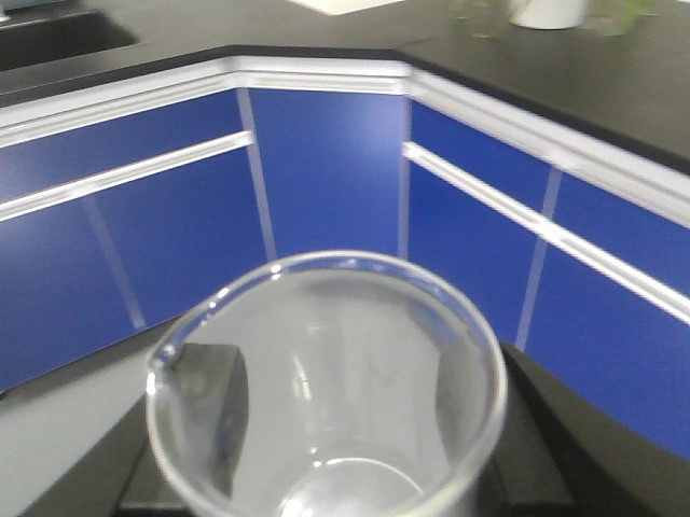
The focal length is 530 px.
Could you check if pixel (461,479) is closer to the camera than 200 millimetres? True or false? True
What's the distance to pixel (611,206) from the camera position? 806 millimetres.
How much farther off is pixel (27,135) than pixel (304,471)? About 907 millimetres.
